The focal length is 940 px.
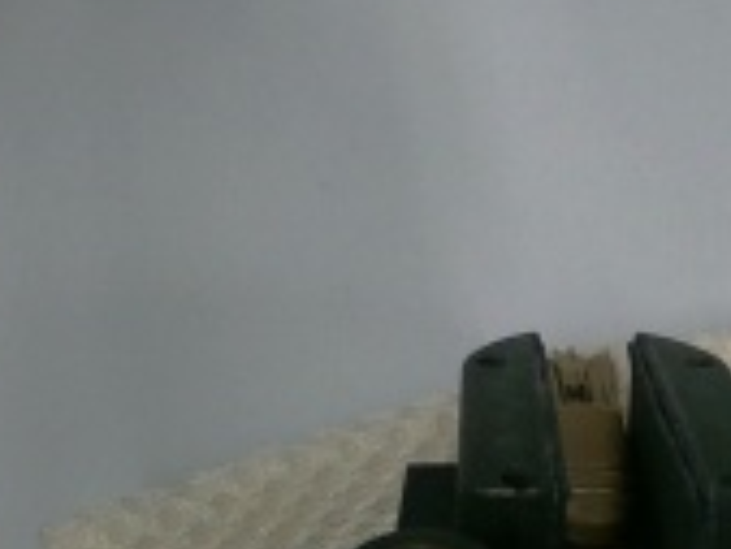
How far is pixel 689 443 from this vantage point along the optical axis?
7.3cm

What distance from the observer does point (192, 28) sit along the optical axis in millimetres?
147

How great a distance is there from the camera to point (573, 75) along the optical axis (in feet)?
0.44

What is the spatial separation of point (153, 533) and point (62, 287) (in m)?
0.04

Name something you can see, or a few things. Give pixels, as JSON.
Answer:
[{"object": "zipper slider", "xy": [581, 456]}]

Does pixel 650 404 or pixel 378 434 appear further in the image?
pixel 378 434

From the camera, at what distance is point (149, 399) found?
0.429 ft

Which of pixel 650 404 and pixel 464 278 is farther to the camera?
pixel 464 278

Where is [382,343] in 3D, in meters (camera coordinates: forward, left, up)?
(0.127, -0.003, -0.009)

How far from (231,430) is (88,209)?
3.9cm

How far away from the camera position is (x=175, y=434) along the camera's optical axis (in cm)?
12.9

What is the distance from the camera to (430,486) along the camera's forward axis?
81 millimetres

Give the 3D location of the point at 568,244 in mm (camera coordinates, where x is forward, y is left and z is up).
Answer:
(127, -28, 4)

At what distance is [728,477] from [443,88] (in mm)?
82

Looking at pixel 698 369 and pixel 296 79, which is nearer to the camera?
pixel 698 369

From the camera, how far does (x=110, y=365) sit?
5.25 inches

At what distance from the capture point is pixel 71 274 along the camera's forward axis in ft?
0.45

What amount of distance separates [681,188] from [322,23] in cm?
5.8
